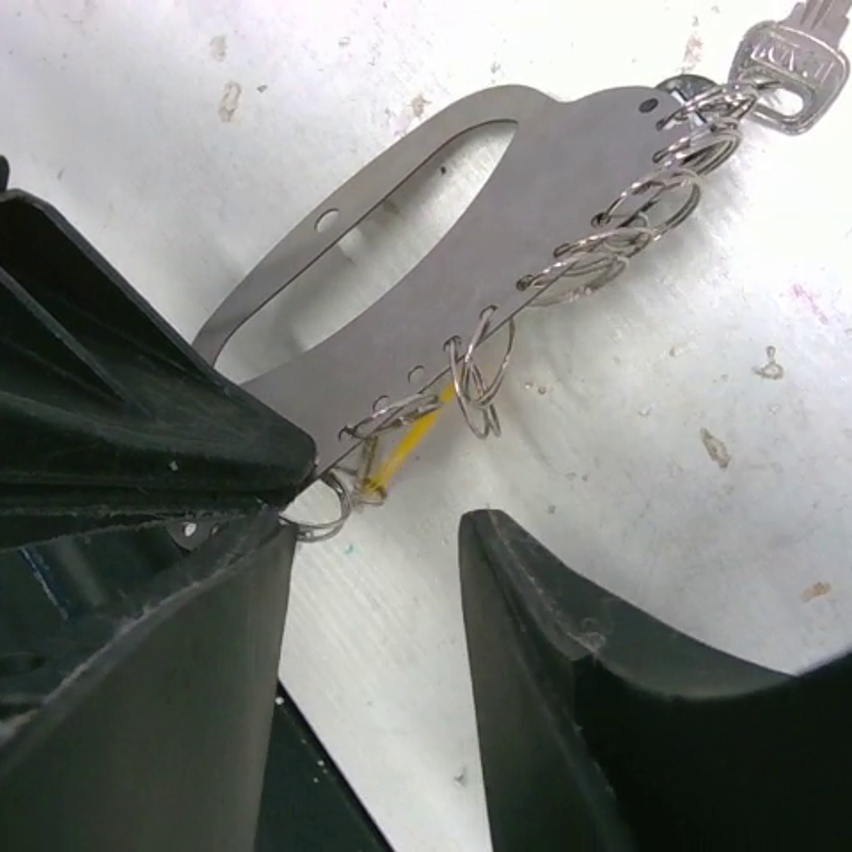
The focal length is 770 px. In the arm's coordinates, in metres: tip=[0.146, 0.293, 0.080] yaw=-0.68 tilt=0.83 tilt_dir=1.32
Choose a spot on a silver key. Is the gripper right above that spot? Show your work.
Silver key: pixel (788, 70)
Going straight down, the gripper lands at: (486, 456)
Offset right in the image ≈ 0.071 m
Offset up in the image ≈ 0.096 m
Image right, in the arm's axes = (cos(yaw), sin(yaw)) = (cos(-0.68), sin(-0.68)) = (0.778, -0.629)
Image up, in the arm's axes = (-sin(yaw), cos(yaw)) = (0.629, 0.778)
Move = offset right * image right + offset up * image up = 0.071 * (0.778, -0.629) + 0.096 * (0.629, 0.778) = (0.116, 0.030) m
New position = tip + move = (0.146, 0.293) + (0.116, 0.030) = (0.262, 0.323) m
Length of the move = sqrt(0.116^2 + 0.030^2) = 0.120 m
Lined up (within 0.02 m)? 0.120 >= 0.02, so no
